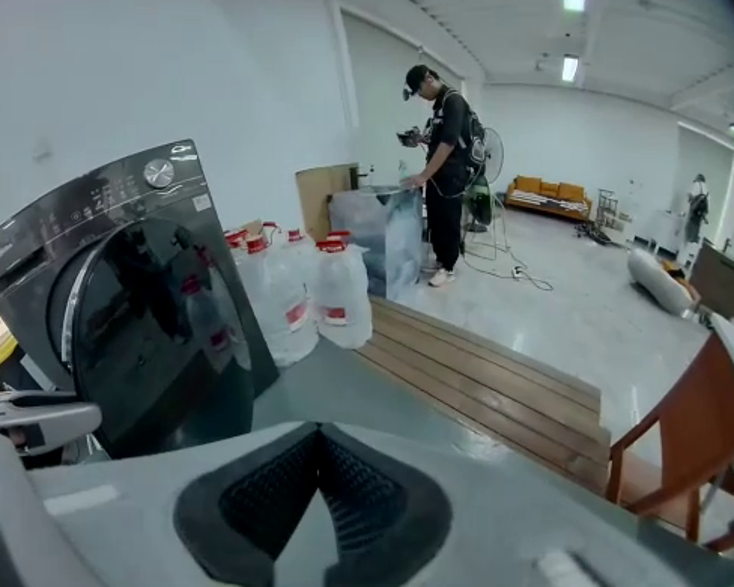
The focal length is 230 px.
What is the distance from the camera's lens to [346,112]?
1524mm

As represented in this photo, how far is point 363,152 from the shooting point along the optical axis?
1.78 meters

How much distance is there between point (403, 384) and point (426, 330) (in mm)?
433

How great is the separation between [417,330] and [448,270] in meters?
0.95

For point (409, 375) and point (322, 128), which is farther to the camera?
point (322, 128)

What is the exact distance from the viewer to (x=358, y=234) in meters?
1.56

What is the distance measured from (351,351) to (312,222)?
100.4cm

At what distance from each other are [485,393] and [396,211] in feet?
3.69

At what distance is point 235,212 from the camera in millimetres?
1128

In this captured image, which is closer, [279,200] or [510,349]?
[510,349]

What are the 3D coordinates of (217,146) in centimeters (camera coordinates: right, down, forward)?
(-75.1, -80.4, 92.5)

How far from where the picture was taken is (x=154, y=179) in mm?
313

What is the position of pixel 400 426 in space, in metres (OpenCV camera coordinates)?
(0.117, 0.408, 0.642)

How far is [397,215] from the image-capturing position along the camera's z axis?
146.0 centimetres

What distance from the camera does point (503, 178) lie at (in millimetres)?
4549

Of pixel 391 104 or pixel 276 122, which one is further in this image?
pixel 391 104

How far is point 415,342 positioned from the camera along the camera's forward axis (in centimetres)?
113.5
